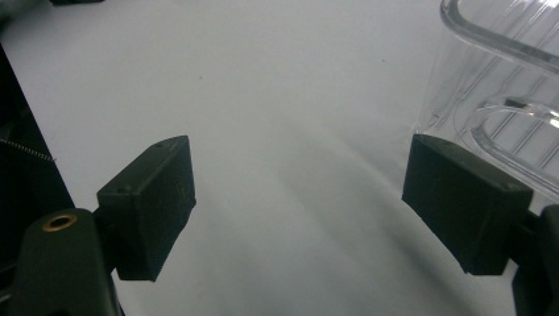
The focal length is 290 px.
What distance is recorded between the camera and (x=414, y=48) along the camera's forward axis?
0.15 metres

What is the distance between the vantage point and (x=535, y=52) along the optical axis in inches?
5.08

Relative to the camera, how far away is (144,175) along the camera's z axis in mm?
72

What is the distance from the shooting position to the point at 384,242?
0.12 metres

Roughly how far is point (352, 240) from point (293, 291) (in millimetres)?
34

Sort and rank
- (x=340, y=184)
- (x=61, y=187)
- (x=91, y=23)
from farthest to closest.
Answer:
1. (x=91, y=23)
2. (x=61, y=187)
3. (x=340, y=184)

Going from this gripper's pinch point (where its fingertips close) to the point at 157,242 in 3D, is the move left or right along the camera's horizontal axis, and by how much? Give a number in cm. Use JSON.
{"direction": "left", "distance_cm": 4.0}

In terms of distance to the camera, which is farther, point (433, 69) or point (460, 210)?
point (433, 69)

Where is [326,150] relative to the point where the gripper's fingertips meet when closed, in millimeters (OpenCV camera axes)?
(15, -10, 30)

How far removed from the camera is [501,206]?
0.07 meters

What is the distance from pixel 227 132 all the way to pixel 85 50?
16.8 cm

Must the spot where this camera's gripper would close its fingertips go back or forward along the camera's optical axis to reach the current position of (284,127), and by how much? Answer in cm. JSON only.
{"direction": "forward", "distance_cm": 4.3}

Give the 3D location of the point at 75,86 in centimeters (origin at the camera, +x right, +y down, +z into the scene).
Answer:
(-16.0, -5.6, 22.3)

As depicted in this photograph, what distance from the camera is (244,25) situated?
0.19 meters

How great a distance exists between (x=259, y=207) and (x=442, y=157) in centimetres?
8.6

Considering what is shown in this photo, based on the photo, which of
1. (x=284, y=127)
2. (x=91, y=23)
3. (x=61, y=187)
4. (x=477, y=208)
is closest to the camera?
(x=477, y=208)

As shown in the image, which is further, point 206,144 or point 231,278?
point 206,144

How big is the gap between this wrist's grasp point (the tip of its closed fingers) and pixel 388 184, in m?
0.04

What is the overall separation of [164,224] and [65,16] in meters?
0.29

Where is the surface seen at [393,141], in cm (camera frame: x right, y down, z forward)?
(5.4, -0.8, 13.4)

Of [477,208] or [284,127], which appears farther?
[284,127]

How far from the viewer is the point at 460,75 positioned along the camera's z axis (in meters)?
0.14

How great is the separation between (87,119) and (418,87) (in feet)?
0.71

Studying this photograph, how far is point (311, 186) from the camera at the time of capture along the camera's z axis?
0.14 m

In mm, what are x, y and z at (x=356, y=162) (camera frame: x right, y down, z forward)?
(37, 2, 136)

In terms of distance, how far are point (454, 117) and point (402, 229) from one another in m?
0.06

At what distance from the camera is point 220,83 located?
0.18 m
